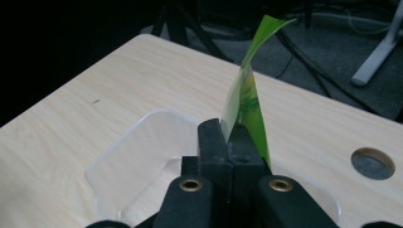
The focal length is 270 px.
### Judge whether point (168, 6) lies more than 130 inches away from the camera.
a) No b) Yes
a

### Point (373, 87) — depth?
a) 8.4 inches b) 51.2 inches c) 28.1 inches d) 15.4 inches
b

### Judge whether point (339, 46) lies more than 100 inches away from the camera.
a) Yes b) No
b

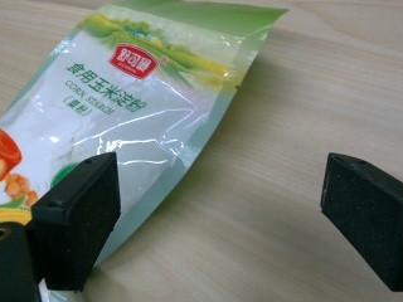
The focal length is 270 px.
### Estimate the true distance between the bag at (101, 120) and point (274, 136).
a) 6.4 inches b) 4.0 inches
b

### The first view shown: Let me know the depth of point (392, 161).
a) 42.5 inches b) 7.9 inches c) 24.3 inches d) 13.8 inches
d

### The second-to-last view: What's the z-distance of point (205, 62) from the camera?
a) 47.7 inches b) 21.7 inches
b

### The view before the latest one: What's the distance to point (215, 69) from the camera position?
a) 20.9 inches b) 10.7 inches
a

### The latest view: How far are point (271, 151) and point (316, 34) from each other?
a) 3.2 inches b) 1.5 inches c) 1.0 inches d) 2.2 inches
a

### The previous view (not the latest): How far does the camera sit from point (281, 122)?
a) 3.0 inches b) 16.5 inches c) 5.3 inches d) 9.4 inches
b

